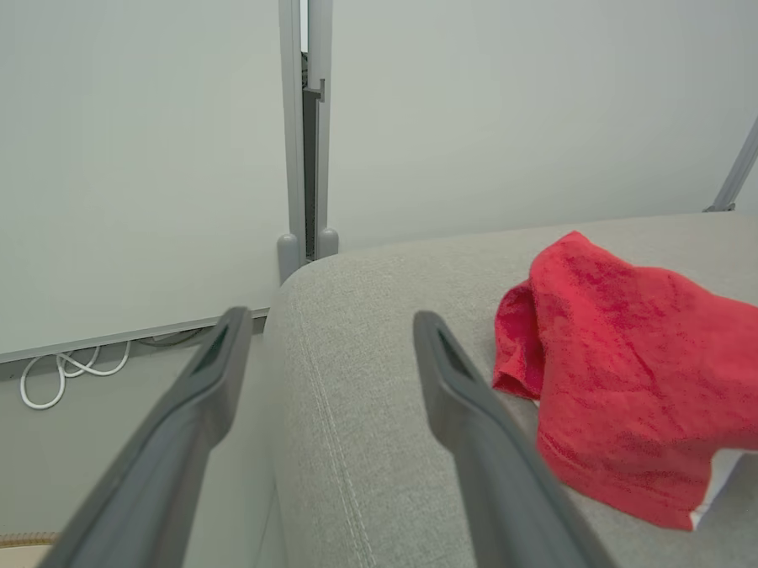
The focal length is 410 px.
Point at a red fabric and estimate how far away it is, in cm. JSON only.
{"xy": [669, 375], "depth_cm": 20.6}
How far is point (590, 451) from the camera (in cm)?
22.4
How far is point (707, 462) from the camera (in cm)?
20.4
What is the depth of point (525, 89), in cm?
73.3
